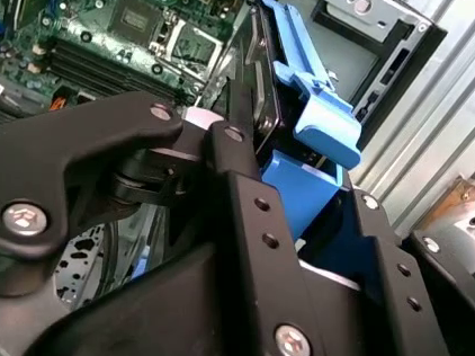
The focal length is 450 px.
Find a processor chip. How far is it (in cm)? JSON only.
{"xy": [135, 19], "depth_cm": 42.4}
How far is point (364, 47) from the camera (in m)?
0.283
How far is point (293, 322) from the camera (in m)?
0.067
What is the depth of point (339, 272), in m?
0.110
